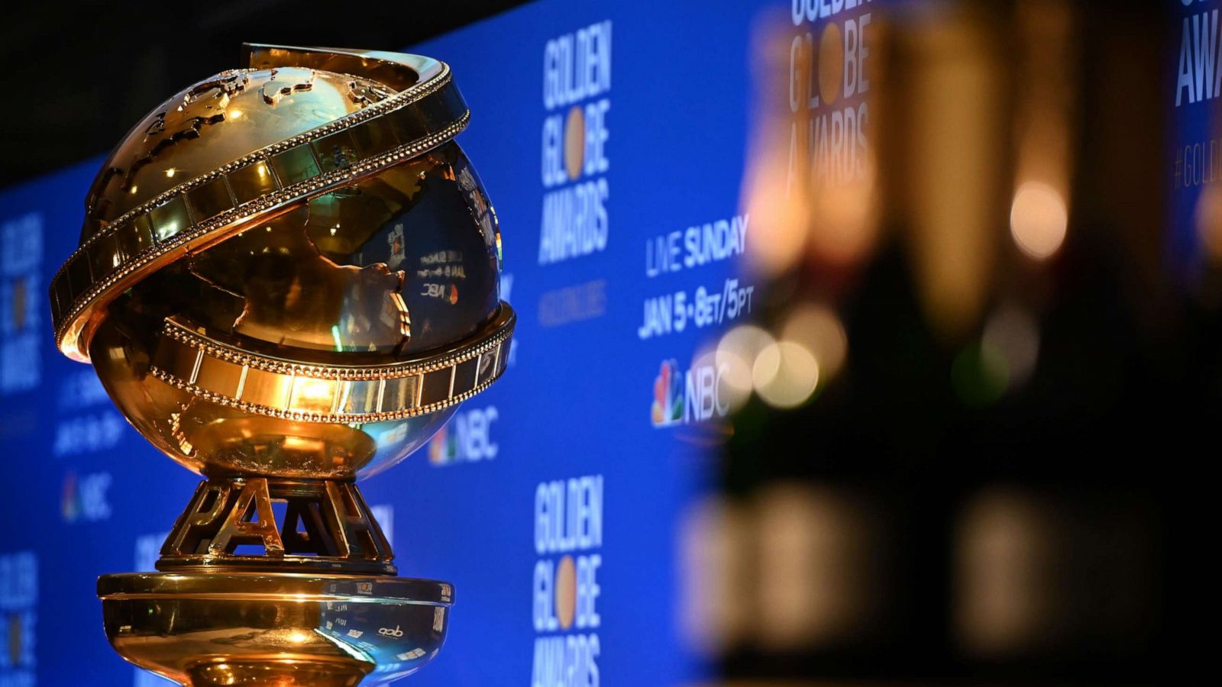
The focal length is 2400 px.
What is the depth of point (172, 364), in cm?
256.5
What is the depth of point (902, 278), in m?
2.782
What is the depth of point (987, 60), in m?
2.228
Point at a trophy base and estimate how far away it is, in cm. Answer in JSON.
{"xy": [274, 626], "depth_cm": 255.6}
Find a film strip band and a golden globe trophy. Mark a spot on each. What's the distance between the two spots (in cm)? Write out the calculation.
Film strip band: pixel (252, 195), depth ≈ 253.6 cm
Golden globe trophy: pixel (286, 353), depth ≈ 254.9 cm
Offset across the image ≈ 17.2 cm
Depth offset = 254.9 - 253.6 = 1.3 cm
Straight-line distance = √(offset across the image² + depth offset²) = √(17.2² + 1.3²) = 17.2 cm
